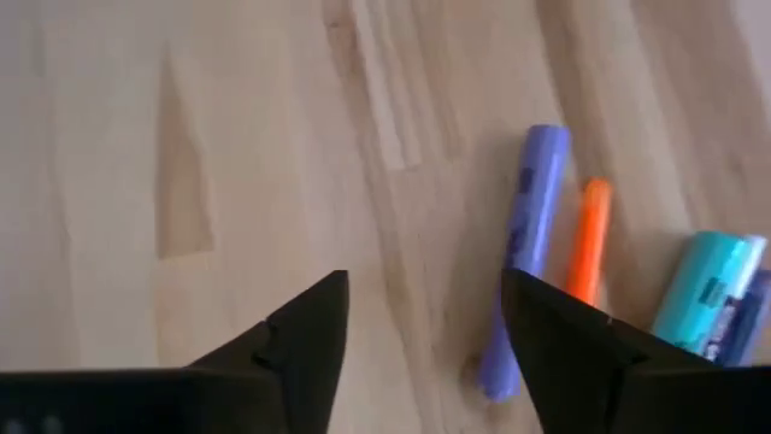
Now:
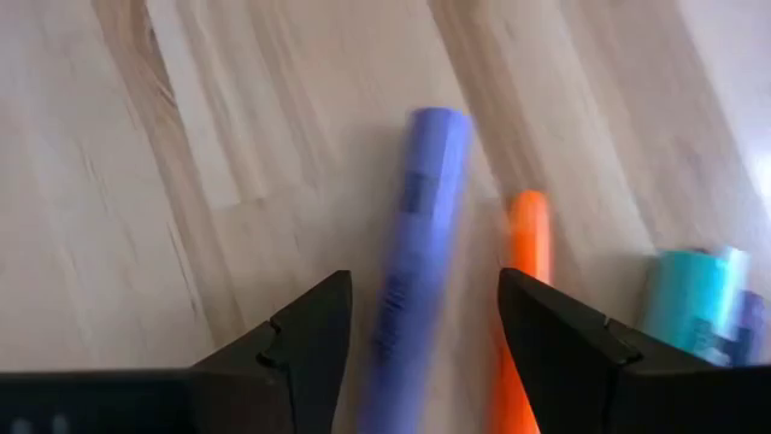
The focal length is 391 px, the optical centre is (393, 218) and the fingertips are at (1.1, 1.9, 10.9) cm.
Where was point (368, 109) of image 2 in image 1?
[495, 121]
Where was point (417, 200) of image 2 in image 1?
[530, 186]
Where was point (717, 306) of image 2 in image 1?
[732, 277]
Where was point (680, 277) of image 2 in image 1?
[704, 251]
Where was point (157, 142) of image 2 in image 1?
[357, 125]
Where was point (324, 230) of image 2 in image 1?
[458, 195]
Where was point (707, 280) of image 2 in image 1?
[727, 256]
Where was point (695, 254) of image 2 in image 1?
[719, 236]
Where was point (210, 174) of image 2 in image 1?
[387, 148]
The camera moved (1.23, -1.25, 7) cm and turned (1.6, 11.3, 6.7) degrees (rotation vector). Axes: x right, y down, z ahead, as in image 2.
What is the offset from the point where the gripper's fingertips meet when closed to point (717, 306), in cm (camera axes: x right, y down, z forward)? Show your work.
Match in image 1: (732, 277)
Lens distortion: small
With the camera's turn undone = (732, 277) rotated by (-1.6, -11.3, -6.7) degrees = (621, 249)
Shift in x = 621 − 717 = -96 px
Pixels from centre = 621 − 393 = 228 px
Depth = (focal length × move right − pixels from centre × move ahead) ÷ shift = (391 × 1.23 − 228 × 7) ÷ (-96) = (480.93 − 1596) ÷ (-96) = -1115.07 ÷ (-96) = 11.6 cm
Right of the camera = (x − centre x) × depth ÷ focal length = (717 − 393) × 11.6 ÷ 391 = 9.6 cm
Down from the camera = (y − centre y) × depth ÷ focal length = (306 − 218) × 11.6 ÷ 391 = 2.6 cm
Offset = (right, down, depth) − fingertips = (9.6, 2.6, 11.6) − (1.1, 1.9, 10.9) = (8.5, 0.7, 0.7) cm
Between the fingers? no
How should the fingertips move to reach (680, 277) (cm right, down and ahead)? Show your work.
Match in image 1: (704, 251)
Lens distortion: small
With the camera's turn undone = (704, 251) rotated by (-1.6, -11.3, -6.7) degrees = (596, 229)
Shift in x = 596 − 680 = -84 px
Pixels from centre = 596 − 393 = 203 px
Depth = (focal length × move right − pixels from centre × move ahead) ÷ shift = (391 × 1.23 − 203 × 7) ÷ (-84) = (480.93 − 1421) ÷ (-84) = -940.07 ÷ (-84) = 11.2 cm
Right of the camera = (x − centre x) × depth ÷ focal length = (680 − 393) × 11.2 ÷ 391 = 8.2 cm
Down from the camera = (y − centre y) × depth ÷ focal length = (277 − 218) × 11.2 ÷ 391 = 1.7 cm
Offset = (right, down, depth) − fingertips = (8.2, 1.7, 11.2) − (1.1, 1.9, 10.9) = (7.1, -0.2, 0.3) cm
Between the fingers? no
